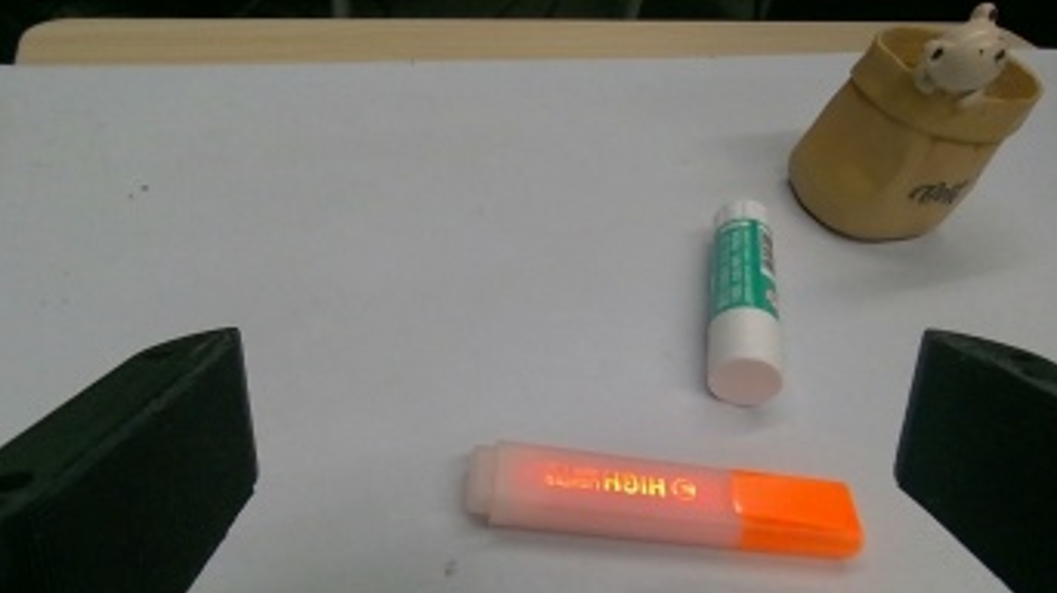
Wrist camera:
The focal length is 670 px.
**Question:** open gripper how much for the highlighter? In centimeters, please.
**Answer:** 2.2 cm

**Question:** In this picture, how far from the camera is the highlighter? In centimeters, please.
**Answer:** 19.4 cm

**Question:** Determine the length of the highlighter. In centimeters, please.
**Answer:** 12.0 cm

